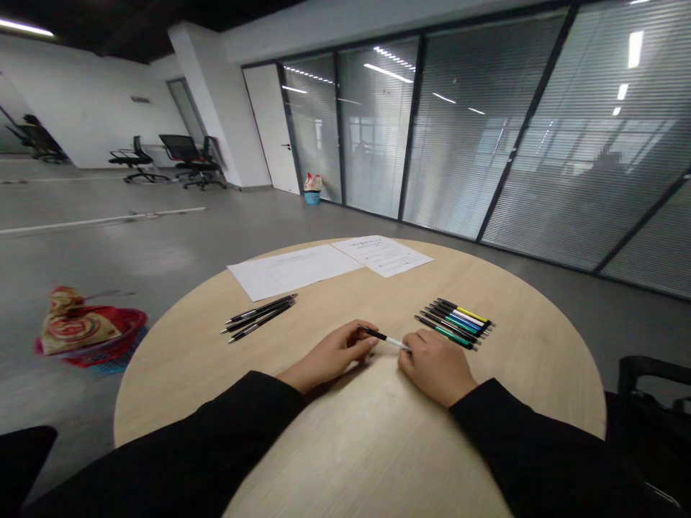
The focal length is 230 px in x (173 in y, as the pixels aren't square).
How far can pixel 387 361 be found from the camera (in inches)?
15.11

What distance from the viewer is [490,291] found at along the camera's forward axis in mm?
536

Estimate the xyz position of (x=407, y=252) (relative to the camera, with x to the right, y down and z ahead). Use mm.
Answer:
(215, -31, 759)

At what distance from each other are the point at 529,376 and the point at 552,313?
23.8cm

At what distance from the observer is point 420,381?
301 mm

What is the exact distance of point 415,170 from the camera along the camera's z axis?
2676 millimetres

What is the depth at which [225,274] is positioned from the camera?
0.667 meters

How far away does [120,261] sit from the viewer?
2.414m

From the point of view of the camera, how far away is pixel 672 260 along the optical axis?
4.552 ft

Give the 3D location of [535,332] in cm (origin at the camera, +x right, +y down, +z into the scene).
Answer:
(39.8, 20.6, 40.7)

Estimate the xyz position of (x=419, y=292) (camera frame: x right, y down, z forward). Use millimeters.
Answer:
(189, 112, 550)

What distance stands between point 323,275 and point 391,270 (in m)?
0.191

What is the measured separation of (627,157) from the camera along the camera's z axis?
4218mm

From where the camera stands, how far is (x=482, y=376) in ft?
1.096
